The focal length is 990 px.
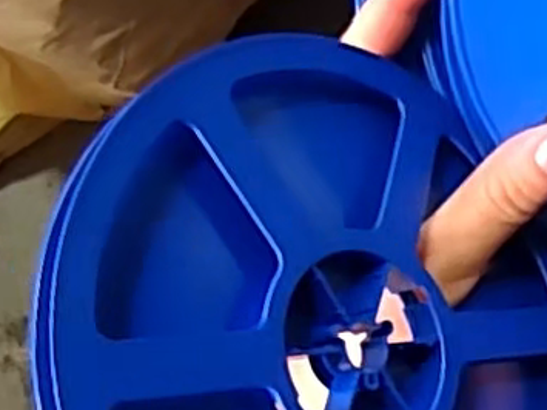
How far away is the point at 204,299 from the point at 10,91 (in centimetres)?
55.8

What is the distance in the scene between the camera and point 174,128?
255 millimetres

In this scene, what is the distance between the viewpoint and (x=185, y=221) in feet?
0.83

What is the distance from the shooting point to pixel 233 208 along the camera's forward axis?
0.853 feet

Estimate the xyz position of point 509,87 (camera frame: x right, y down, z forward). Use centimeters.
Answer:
(6.8, -3.4, 30.5)

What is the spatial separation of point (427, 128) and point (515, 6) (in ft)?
0.14

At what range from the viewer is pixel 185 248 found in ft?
0.82

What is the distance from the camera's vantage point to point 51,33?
1.802 ft

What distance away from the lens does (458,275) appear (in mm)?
298

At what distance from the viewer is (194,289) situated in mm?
248

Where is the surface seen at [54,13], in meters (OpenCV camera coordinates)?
(-0.116, -0.101, 0.525)

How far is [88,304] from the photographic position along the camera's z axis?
229mm

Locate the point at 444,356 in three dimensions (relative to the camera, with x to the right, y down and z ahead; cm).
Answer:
(4.7, 4.3, 28.2)

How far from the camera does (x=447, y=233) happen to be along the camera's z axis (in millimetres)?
299
